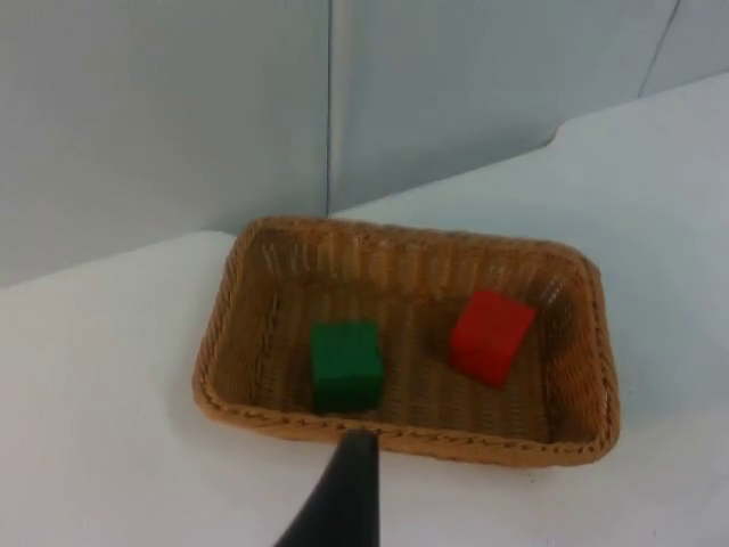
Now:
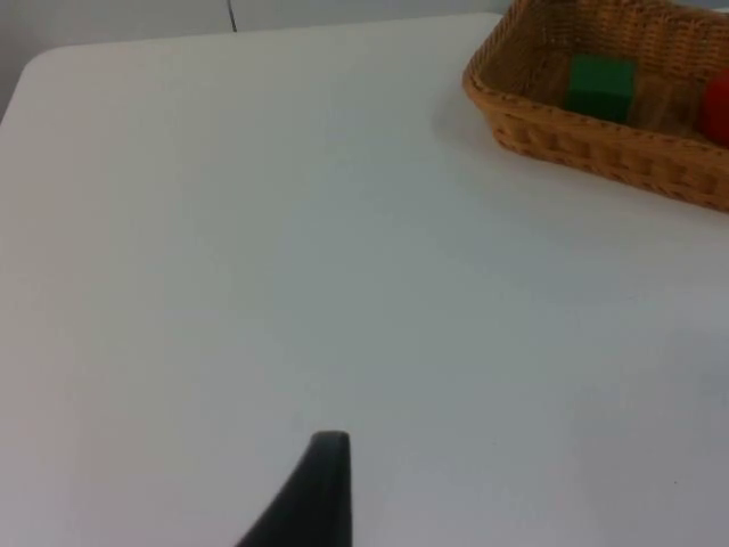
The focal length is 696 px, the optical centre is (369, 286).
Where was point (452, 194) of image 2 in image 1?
[211, 522]
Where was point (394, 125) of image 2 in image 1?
[120, 429]
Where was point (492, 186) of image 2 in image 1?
[256, 495]
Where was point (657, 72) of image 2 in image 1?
[395, 292]
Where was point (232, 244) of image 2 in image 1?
out of view
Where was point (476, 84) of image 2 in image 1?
[212, 401]
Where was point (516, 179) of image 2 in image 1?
[280, 476]
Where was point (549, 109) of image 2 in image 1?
[301, 420]
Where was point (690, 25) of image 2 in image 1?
[418, 248]
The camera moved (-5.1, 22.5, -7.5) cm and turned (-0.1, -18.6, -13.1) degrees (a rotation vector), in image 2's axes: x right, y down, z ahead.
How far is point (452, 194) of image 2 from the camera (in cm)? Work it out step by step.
Same point in image 1: (211, 522)
Lens distortion: small
Corrected for the turn = (211, 522) rotated by (0.1, 18.6, 13.1) degrees = (390, 498)
Parallax in y = 498 - 194 = 304 px
Pixels from centre = 498 - 286 = 212 px
Depth = (focal length · move down - pixels from centre · move ahead) / parallax = (696 · 22.5 - 212 · (-7.5)) / 304 = (15660 - (-1590)) / 304 = 17250 / 304 = 56.7 cm
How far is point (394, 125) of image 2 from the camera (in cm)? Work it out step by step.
Same point in image 1: (120, 429)
Lens distortion: small
Corrected for the turn = (120, 429) rotated by (0.1, 18.6, 13.1) degrees = (330, 387)
Parallax in y = 387 - 125 = 262 px
Pixels from centre = 387 - 286 = 101 px
Depth = (focal length · move down - pixels from centre · move ahead) / parallax = (696 · 22.5 - 101 · (-7.5)) / 262 = (15660 - (-757.5)) / 262 = 16417.5 / 262 = 62.7 cm
